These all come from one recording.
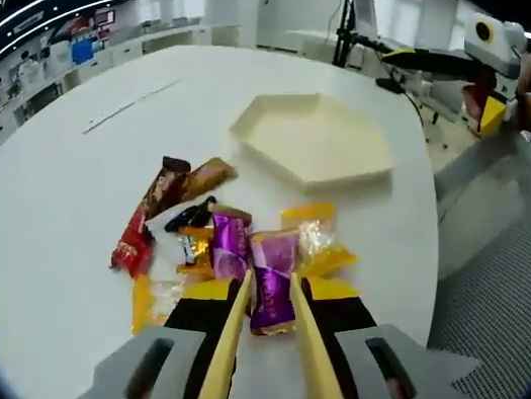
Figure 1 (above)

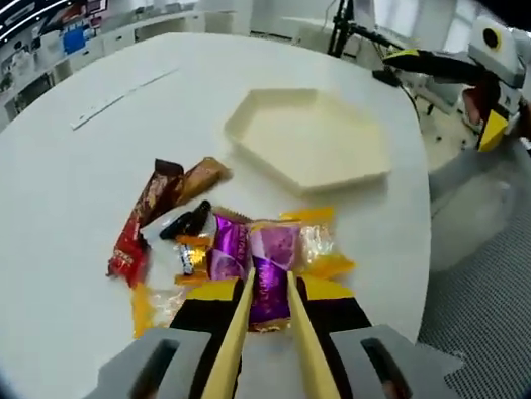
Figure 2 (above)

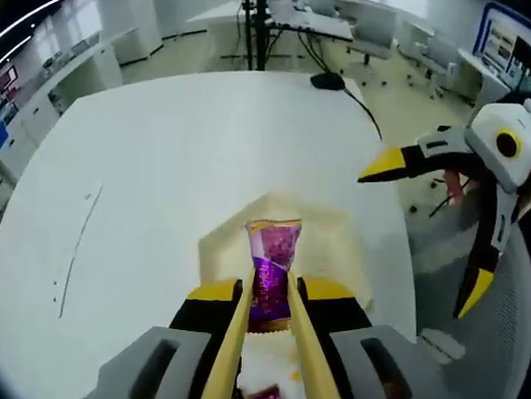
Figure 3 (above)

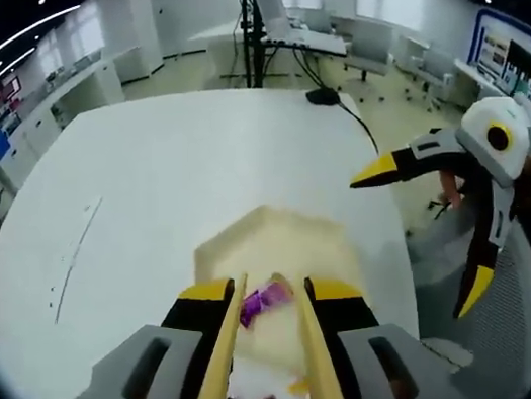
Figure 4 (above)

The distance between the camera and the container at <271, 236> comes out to 296 mm.
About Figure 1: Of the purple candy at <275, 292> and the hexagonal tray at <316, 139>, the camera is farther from the hexagonal tray.
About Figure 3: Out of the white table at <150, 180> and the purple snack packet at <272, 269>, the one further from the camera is the white table.
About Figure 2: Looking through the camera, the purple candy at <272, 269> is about 135 mm away.
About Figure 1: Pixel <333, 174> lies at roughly 238 mm from the camera.
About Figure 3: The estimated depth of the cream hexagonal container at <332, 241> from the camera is 279 mm.
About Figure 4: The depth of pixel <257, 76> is 714 mm.
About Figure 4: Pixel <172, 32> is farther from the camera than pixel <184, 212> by 2764 mm.
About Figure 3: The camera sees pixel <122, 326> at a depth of 216 mm.
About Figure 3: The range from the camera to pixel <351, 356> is 48 mm.
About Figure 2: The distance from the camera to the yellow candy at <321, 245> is 169 mm.
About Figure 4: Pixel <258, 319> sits 228 mm from the camera.
